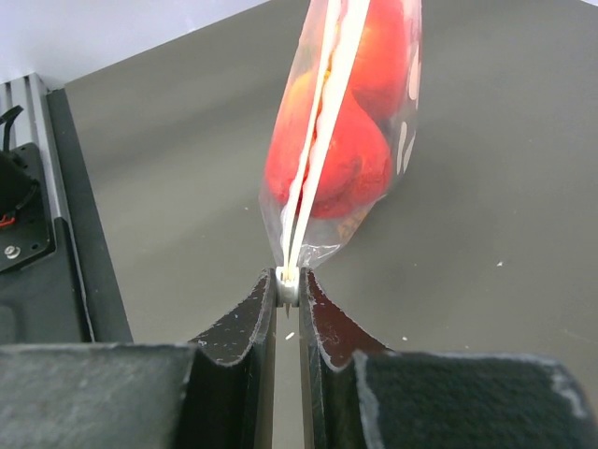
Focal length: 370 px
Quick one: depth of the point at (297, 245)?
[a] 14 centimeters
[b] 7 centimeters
a
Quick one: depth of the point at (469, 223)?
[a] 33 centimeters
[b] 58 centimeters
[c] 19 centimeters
a
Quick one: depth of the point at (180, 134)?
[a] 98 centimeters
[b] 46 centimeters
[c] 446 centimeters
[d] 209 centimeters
b
